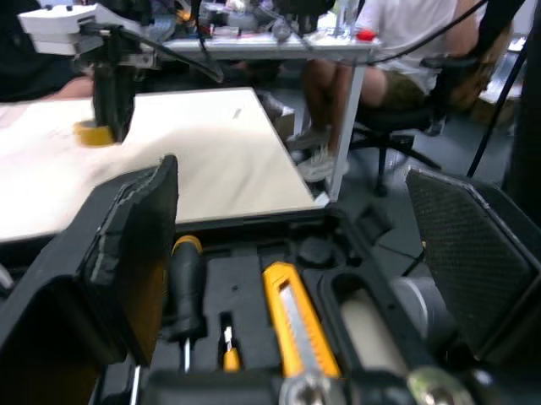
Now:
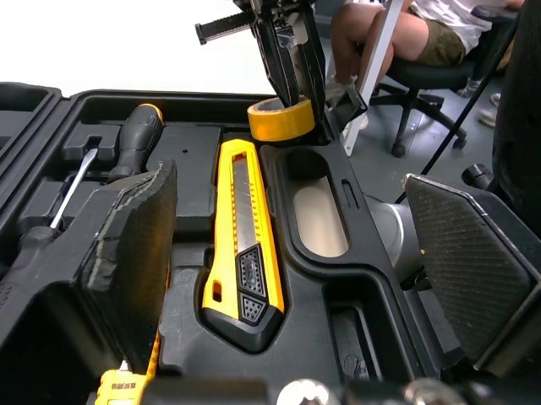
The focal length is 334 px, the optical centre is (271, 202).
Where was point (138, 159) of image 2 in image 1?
[193, 305]
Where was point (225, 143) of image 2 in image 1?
[267, 271]
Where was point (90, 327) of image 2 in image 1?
on the gripper
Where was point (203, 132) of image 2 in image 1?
[243, 262]
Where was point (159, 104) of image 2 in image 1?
[195, 236]
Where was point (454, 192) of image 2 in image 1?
on the gripper
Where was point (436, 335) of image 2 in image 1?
out of view
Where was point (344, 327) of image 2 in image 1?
out of view
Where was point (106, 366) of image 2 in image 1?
on the gripper
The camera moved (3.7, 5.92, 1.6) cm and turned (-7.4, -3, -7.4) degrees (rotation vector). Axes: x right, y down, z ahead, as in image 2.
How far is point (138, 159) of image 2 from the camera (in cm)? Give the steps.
In image 1: (193, 305)
Lens distortion: small
Corrected for the turn = (193, 305) rotated by (7.4, 3, 7.4) degrees = (204, 249)
Parallax in y = 249 - 159 = 90 px
Pixels from centre = 249 - 202 = 47 px
Depth = (focal length * move down - pixels from centre * move ahead) / parallax = (334 * 5.92 - 47 * 1.6) / 90 = (1977.28 - 75.2) / 90 = 1902.08 / 90 = 21.1 cm
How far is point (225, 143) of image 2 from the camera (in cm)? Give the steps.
In image 1: (267, 271)
Lens distortion: small
Corrected for the turn = (267, 271) rotated by (7.4, 3, 7.4) degrees = (278, 227)
Parallax in y = 227 - 143 = 84 px
Pixels from centre = 227 - 202 = 25 px
Depth = (focal length * move down - pixels from centre * move ahead) / parallax = (334 * 5.92 - 25 * 1.6) / 84 = (1977.28 - 40) / 84 = 1937.28 / 84 = 23.1 cm
